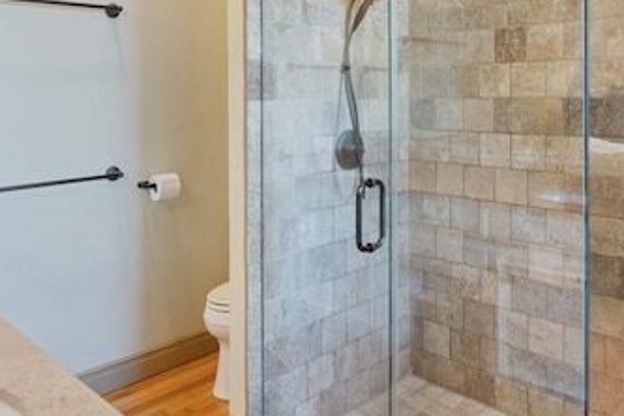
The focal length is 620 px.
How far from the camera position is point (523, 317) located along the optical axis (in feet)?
8.33

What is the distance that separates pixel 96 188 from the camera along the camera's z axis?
2.68 metres

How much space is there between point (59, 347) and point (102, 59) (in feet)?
4.07

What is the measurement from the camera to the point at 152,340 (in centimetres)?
296

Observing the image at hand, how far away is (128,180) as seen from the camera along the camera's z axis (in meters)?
2.79

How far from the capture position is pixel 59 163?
2552 millimetres

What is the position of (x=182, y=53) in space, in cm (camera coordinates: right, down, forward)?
(-61, -74, 292)

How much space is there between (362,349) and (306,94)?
112 cm

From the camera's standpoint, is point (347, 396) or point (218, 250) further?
point (218, 250)

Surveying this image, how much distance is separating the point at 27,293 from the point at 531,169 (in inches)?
82.5

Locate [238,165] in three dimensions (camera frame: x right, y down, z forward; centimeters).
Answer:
(-27, -15, 224)

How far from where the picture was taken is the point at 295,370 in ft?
7.98

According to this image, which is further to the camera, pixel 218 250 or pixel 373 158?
pixel 218 250

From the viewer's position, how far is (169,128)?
114 inches

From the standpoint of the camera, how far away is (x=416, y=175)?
2.75m

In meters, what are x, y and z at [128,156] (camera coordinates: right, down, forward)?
(-0.82, -0.23, 2.77)

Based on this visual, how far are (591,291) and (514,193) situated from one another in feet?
1.69

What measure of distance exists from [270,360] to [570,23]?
170 centimetres

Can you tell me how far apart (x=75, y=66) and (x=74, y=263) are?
32.6 inches

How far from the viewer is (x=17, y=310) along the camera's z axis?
8.19ft
